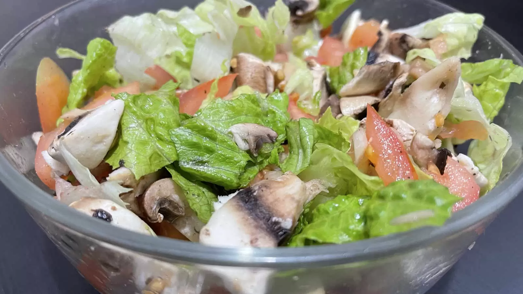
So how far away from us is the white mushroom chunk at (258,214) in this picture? 0.198 meters.
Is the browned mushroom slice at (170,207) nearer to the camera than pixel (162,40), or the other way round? The browned mushroom slice at (170,207) is nearer.
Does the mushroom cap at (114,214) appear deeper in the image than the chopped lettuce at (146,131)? no
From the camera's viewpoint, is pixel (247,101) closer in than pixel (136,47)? yes
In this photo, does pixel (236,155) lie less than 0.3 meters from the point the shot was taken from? yes
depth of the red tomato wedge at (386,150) The camera is 0.221 meters from the red tomato wedge at (386,150).
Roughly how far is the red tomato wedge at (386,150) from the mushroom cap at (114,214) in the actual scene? My estimate is 0.103 meters.
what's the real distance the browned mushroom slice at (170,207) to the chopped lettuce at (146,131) Close to 0.034 meters.
